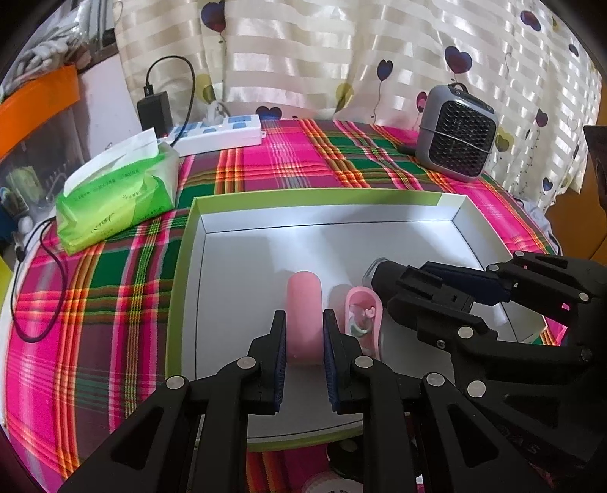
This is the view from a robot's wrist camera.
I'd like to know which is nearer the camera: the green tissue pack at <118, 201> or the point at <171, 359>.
point at <171, 359>
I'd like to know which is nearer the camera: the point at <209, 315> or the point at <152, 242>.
point at <209, 315>
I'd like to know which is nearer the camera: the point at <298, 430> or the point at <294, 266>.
point at <298, 430>
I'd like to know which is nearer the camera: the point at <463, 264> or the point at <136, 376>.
point at <136, 376>
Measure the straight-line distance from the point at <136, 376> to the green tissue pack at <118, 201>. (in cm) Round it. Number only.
15
